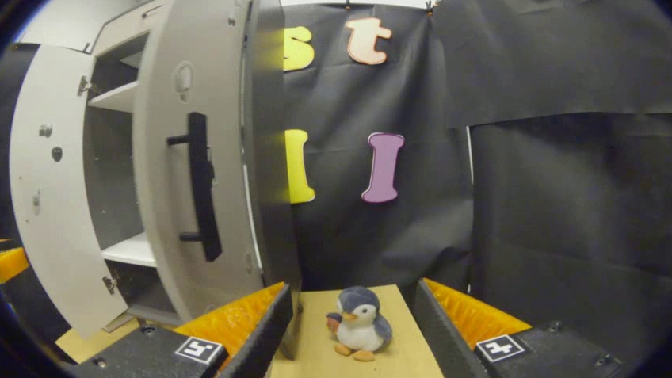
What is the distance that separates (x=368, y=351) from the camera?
0.509 metres

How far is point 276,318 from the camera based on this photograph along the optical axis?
11.4 cm

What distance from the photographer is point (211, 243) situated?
20.3 centimetres

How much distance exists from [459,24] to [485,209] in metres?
0.822

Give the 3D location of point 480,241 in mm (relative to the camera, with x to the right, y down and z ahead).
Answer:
(543, 227, 830)

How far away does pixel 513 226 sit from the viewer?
2.090ft

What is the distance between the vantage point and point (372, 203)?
3.257ft

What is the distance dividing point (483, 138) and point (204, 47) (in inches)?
33.09

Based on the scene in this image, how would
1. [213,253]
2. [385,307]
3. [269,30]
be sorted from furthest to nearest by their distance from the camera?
1. [385,307]
2. [269,30]
3. [213,253]

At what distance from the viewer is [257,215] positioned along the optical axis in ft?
1.365

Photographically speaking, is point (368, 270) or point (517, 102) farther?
point (368, 270)

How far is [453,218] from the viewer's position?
3.246ft

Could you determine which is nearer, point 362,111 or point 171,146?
point 171,146

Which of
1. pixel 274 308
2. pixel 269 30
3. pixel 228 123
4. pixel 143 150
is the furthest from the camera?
pixel 269 30

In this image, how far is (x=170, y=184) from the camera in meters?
0.195

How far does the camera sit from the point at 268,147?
1.630ft

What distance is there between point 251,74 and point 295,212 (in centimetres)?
67.1

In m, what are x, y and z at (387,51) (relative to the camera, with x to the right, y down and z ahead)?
(0.205, -0.645, 0.897)

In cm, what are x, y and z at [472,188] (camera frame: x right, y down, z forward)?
(58.4, -0.3, 97.7)

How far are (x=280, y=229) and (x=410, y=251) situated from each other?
0.668 metres

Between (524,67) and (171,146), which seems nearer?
(171,146)

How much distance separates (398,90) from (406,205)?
1.732 feet

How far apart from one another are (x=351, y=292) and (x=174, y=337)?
0.512 m
